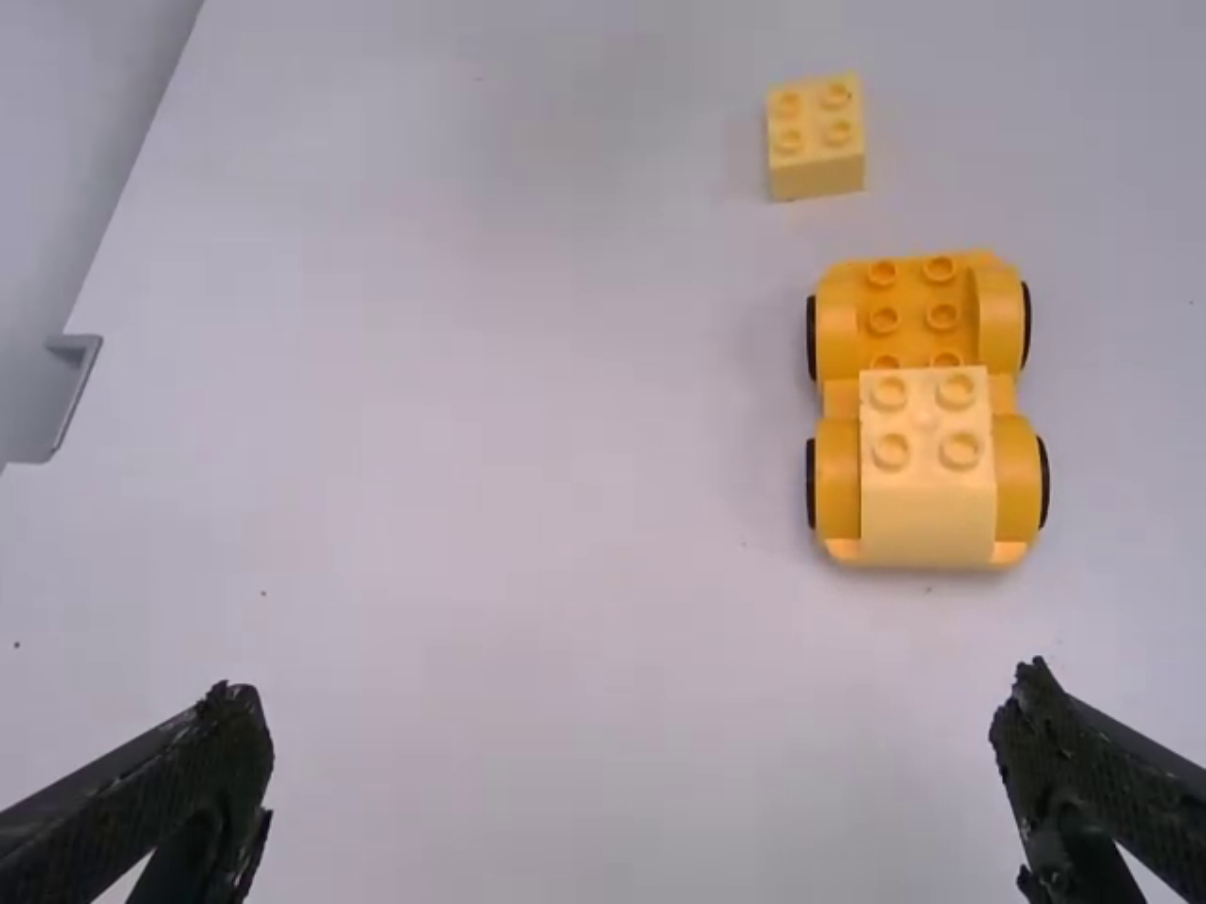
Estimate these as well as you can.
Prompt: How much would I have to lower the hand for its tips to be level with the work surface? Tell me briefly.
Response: I'd estimate 12.8 cm.

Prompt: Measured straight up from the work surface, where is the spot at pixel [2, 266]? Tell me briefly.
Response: Its height is 2.1 cm.

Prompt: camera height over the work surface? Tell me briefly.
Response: The camera is at 22.5 cm.

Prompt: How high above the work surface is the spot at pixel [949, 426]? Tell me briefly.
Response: It's 4.0 cm up.

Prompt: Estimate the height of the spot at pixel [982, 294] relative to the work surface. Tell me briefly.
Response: It's 3.3 cm up.

